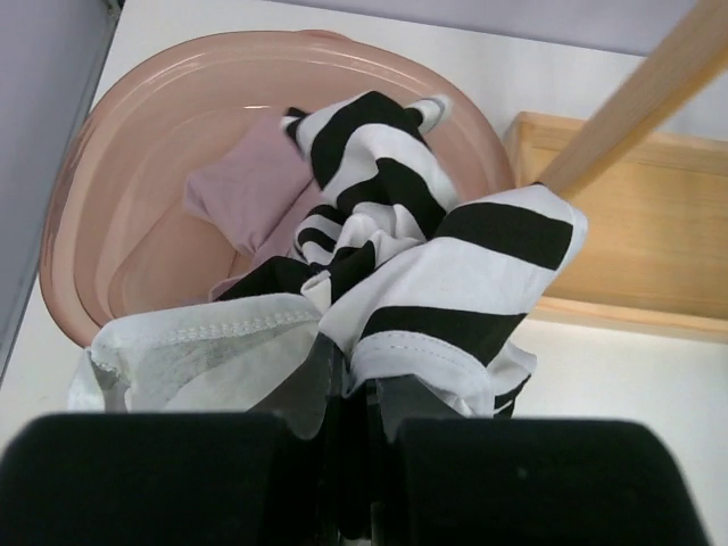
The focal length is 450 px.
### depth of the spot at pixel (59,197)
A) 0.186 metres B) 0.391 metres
B

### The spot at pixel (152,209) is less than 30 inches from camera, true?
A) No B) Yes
B

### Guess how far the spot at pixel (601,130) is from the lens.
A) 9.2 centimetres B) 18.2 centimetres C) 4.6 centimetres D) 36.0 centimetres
D

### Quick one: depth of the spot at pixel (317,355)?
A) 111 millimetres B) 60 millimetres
A

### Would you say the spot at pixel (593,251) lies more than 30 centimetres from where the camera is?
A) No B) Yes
B

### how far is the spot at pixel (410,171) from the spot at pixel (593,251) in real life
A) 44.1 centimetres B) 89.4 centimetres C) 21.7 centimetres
A

